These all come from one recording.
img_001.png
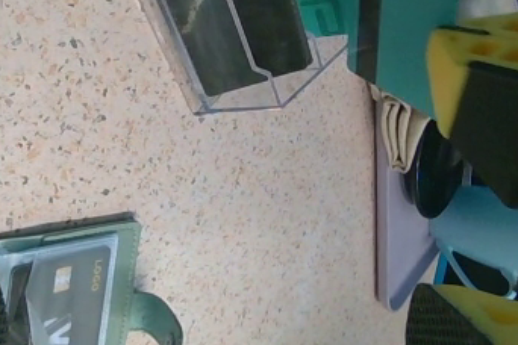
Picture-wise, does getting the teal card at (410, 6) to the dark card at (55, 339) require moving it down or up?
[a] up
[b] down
[b] down
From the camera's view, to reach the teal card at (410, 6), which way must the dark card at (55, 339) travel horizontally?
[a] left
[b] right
[b] right
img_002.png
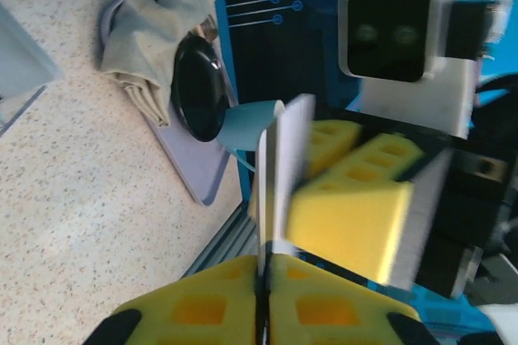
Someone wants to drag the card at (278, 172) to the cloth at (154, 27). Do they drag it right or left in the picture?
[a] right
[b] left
[b] left
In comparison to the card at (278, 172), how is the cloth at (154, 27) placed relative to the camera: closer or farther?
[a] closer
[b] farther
[b] farther
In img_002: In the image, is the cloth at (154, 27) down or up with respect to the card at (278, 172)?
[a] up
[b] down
[a] up
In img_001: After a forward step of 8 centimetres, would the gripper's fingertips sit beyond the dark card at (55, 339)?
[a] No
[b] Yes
[a] No
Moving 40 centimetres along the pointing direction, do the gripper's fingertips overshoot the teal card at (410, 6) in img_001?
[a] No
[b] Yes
[b] Yes
